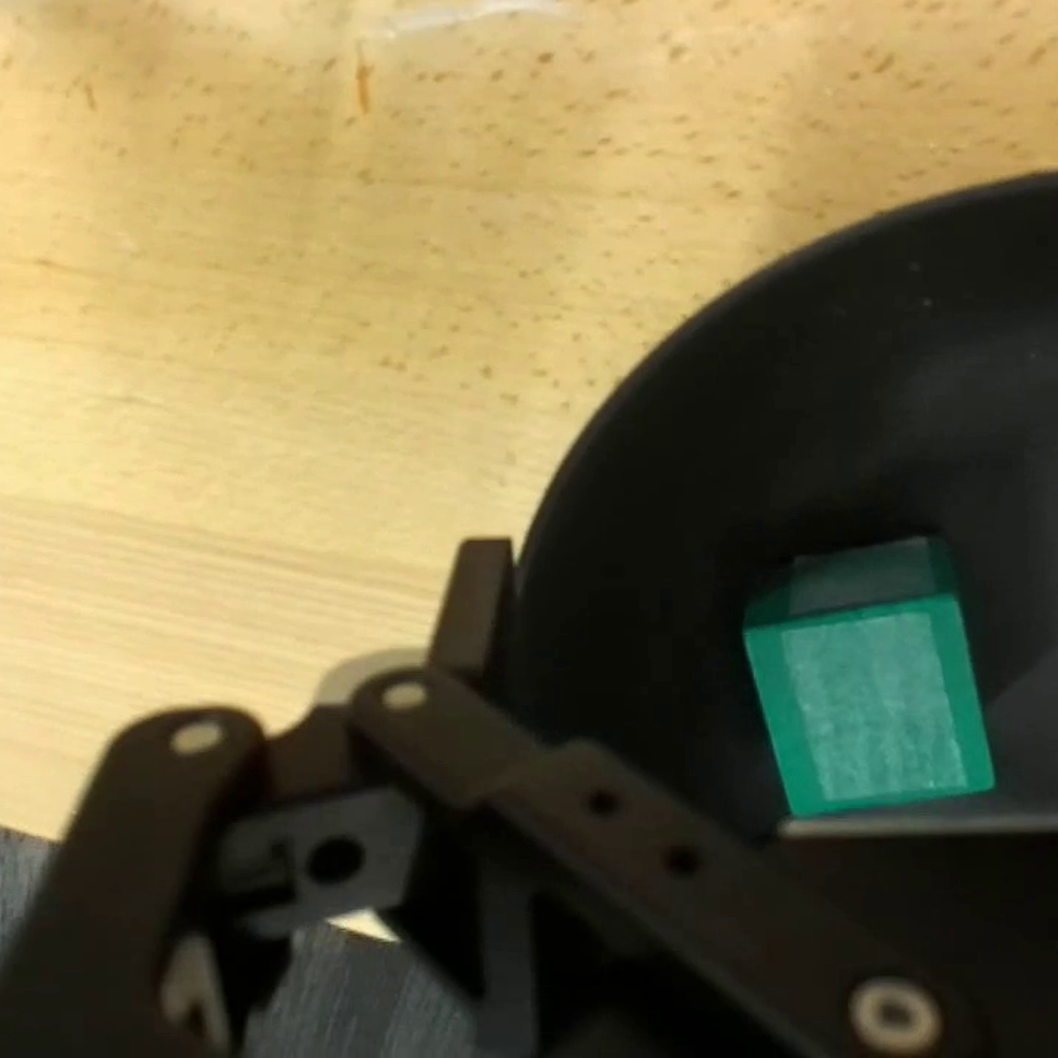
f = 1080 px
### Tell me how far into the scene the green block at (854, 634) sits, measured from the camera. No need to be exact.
19 centimetres, roughly.

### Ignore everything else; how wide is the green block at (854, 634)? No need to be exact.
I'd put it at 4 centimetres.

